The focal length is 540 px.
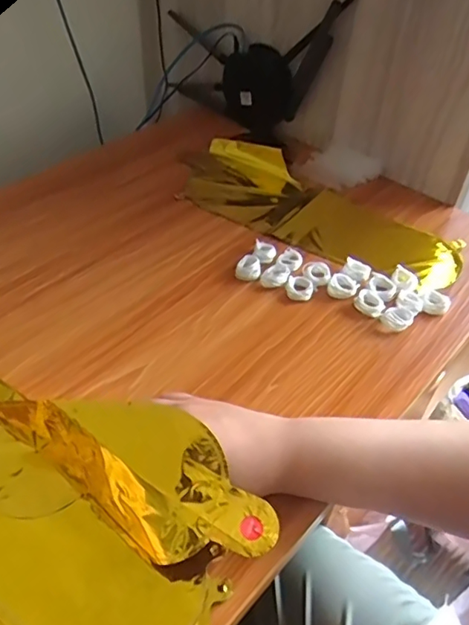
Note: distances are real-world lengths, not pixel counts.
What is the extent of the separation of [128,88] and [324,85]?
426 millimetres

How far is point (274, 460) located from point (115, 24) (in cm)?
83.7

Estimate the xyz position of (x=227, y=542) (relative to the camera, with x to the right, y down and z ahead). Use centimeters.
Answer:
(-0.4, 14.9, 34.5)

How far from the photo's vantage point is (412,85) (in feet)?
2.155

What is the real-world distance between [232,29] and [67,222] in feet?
1.212

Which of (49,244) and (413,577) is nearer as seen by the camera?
(49,244)

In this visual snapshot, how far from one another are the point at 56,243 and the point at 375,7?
462 millimetres

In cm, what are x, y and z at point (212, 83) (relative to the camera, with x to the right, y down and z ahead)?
(-3.4, -36.1, 85.5)

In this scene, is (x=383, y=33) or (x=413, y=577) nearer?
(x=383, y=33)

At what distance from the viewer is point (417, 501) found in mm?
390

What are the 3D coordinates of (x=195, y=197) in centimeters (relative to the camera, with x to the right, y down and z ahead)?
(-5.1, -15.1, 70.7)

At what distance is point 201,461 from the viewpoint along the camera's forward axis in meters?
0.363

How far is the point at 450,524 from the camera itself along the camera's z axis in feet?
1.269

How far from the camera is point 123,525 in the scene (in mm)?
369

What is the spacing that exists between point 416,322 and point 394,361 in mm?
46

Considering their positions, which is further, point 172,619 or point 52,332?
point 52,332

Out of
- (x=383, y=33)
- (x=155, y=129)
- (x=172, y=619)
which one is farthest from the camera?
(x=155, y=129)

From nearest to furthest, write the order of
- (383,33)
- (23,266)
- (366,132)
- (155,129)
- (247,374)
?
(247,374)
(23,266)
(383,33)
(366,132)
(155,129)

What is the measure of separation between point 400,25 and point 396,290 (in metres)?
0.317

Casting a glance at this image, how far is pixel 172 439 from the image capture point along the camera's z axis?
1.207 ft

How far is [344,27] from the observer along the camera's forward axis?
0.674 metres

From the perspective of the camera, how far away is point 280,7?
2.359 feet

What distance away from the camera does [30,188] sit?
686 millimetres
